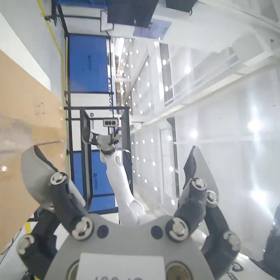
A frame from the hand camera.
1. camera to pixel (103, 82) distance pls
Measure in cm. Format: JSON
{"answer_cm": 313}
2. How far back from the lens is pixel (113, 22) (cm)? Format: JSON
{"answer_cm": 225}
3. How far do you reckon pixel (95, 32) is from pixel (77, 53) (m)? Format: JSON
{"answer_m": 0.72}
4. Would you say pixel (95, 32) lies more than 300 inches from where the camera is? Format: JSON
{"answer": false}
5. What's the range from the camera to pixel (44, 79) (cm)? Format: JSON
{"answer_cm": 59}
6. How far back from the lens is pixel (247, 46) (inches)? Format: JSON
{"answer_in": 147}
